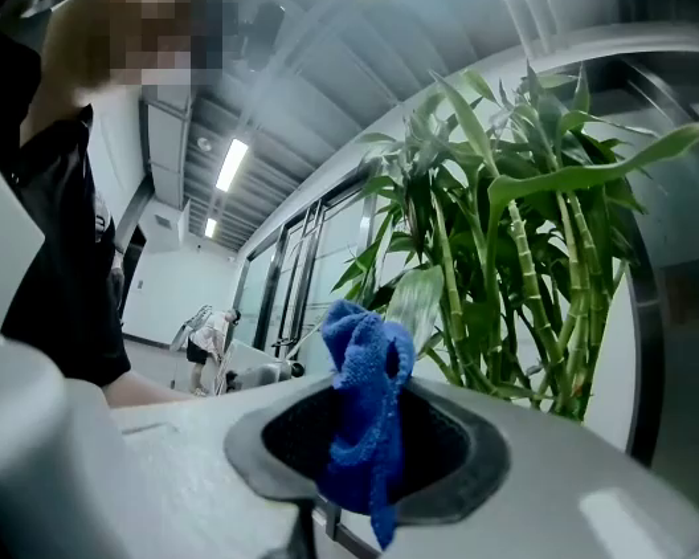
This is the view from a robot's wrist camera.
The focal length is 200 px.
The range from the camera to the spot at pixel 344,195 is 1.76 metres.
The Euclidean distance from the spot at pixel 256,170 to the spot at pixel 336,339 measures 3.42 metres.
From the viewpoint, the spot at pixel 268,300 is farther than the spot at pixel 336,339 by approximately 2.29 metres.
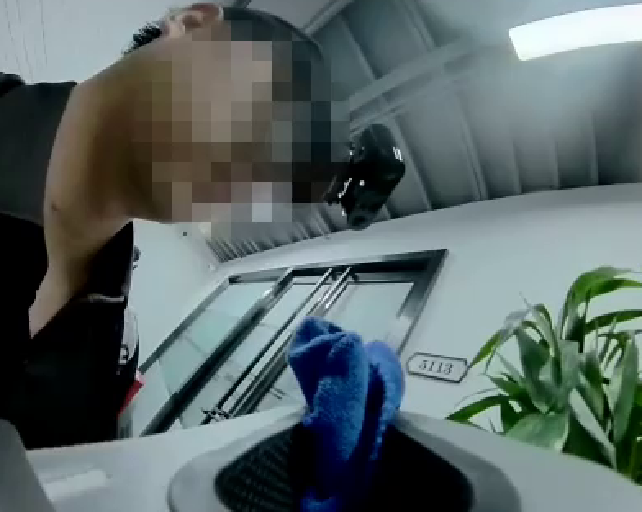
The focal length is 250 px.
The range from the camera to the spot at pixel 443,151 is 1.76 metres.
The Euclidean distance from the spot at pixel 180,273 to the spot at pixel 443,151 measures 4.90 metres.
From the viewpoint, the spot at pixel 454,393 is farther than the spot at pixel 325,417 by approximately 0.63 metres.
